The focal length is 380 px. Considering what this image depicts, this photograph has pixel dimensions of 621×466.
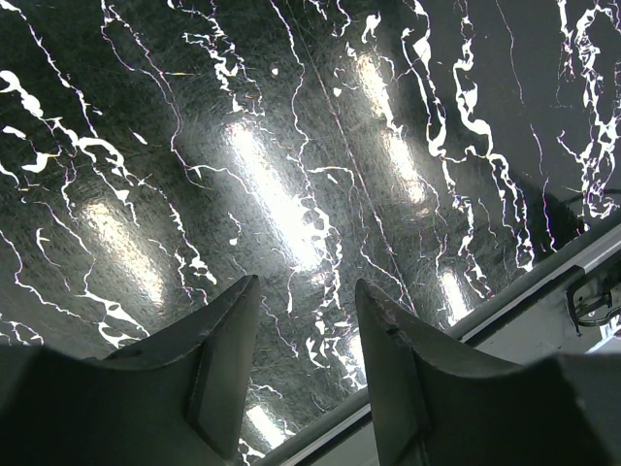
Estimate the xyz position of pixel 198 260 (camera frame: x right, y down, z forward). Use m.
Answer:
(-0.085, 0.018, 0.282)

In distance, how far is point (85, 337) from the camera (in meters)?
0.27

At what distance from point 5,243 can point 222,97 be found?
16.8cm

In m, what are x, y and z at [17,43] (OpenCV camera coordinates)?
(-0.168, -0.110, 0.214)

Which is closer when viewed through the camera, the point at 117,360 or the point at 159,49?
the point at 117,360

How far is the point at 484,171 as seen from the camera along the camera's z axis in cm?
34.7

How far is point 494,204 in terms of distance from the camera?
0.36 m

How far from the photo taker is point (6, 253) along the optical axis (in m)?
0.24

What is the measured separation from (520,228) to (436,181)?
12.1cm

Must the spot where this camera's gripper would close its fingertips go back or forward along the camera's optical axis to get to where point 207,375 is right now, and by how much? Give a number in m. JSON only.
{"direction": "back", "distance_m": 0.070}

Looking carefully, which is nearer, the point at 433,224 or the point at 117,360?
the point at 117,360

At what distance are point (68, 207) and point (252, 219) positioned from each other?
122 millimetres

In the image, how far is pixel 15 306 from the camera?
249mm

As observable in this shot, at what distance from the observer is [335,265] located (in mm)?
321

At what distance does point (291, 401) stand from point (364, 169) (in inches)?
8.54

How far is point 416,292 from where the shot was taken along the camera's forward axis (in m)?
0.36

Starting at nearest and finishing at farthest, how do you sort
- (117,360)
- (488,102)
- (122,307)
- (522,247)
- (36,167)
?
(117,360), (36,167), (122,307), (488,102), (522,247)

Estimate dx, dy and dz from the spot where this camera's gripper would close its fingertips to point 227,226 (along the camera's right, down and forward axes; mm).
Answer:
(-61, -27, 133)

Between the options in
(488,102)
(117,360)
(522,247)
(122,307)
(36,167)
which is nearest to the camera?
(117,360)

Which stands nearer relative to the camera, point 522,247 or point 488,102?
point 488,102

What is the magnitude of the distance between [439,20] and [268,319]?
275mm

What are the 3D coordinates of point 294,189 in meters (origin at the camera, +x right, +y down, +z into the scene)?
(-0.013, -0.036, 0.292)

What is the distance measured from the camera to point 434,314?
373 mm

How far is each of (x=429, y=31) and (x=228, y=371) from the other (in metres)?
0.30

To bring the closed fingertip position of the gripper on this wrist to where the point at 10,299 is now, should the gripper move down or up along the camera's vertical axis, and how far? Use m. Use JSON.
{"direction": "down", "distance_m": 0.022}

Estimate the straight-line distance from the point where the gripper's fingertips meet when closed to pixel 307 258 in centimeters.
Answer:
16.2

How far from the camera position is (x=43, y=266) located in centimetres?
24.8
